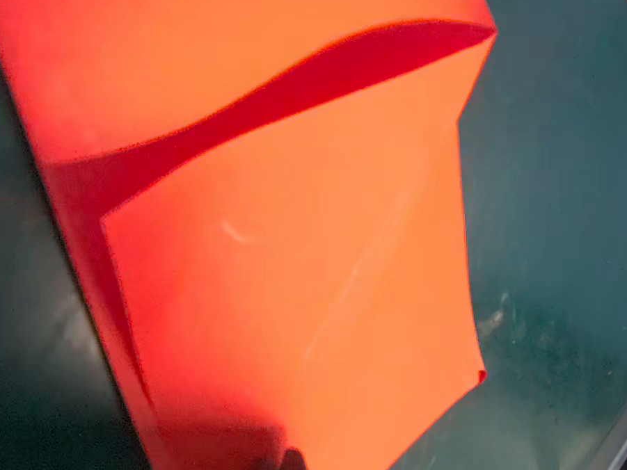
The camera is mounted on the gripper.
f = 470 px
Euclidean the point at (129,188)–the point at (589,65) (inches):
6.6
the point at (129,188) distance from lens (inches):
2.6
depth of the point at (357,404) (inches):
4.6
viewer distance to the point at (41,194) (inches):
2.4
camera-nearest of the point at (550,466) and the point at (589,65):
point at (589,65)
